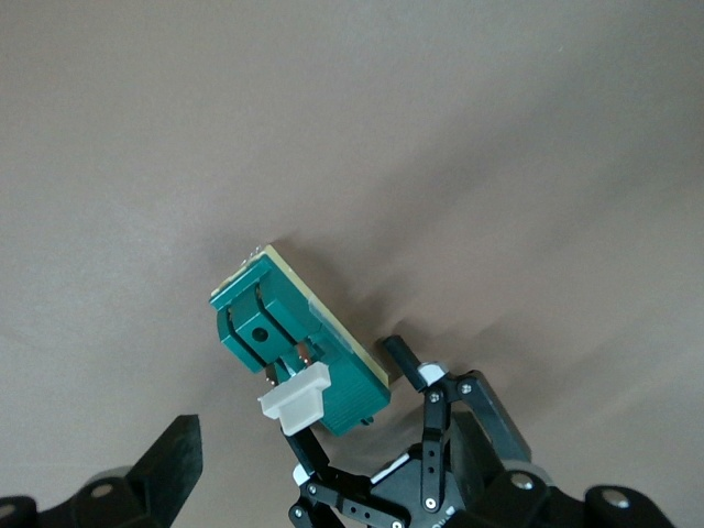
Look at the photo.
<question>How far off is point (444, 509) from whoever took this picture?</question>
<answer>22.6 centimetres</answer>
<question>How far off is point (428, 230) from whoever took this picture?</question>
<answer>25.7 centimetres</answer>
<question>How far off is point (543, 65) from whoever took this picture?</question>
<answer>22.8 centimetres</answer>
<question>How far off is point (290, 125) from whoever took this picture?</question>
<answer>23.8 centimetres</answer>
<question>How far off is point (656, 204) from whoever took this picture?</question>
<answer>25.2 centimetres</answer>
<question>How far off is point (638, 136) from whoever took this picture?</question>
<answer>24.0 centimetres</answer>
